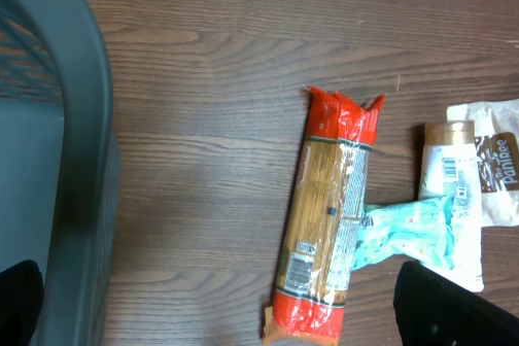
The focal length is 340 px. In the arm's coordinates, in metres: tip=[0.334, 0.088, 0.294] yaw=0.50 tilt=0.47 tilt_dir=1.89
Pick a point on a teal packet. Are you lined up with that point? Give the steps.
Teal packet: pixel (405, 229)
Spot straight below the gripper: (188, 191)
Error right in the image ≈ 0.252 m
Error up in the image ≈ -0.041 m
Image right, in the arm's axes = (cos(yaw), sin(yaw)) = (cos(0.50), sin(0.50)) = (0.878, 0.479)
Image up, in the arm's axes = (-sin(yaw), cos(yaw)) = (-0.479, 0.878)
Move = error right * image right + error up * image up = 0.252 * (0.878, 0.479) + (-0.041) * (-0.479, 0.878) = (0.241, 0.085) m
New position = tip + move = (0.334, 0.088) + (0.241, 0.085) = (0.575, 0.173) m
Distance to move = sqrt(0.241^2 + 0.085^2) = 0.256 m
Lined up (within 0.02 m)? 0.256 >= 0.02, so no
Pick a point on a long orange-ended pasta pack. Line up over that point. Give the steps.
Long orange-ended pasta pack: pixel (305, 314)
Spot straight below the gripper: (188, 191)
Error right in the image ≈ 0.133 m
Error up in the image ≈ -0.136 m
Image right, in the arm's axes = (cos(yaw), sin(yaw)) = (cos(0.50), sin(0.50)) = (0.878, 0.479)
Image up, in the arm's axes = (-sin(yaw), cos(yaw)) = (-0.479, 0.878)
Move = error right * image right + error up * image up = 0.133 * (0.878, 0.479) + (-0.136) * (-0.479, 0.878) = (0.182, -0.056) m
New position = tip + move = (0.334, 0.088) + (0.182, -0.056) = (0.516, 0.032) m
Distance to move = sqrt(0.182^2 + (-0.056)^2) = 0.190 m
Lined up before moving (within 0.02 m)? 0.190 >= 0.02, so no
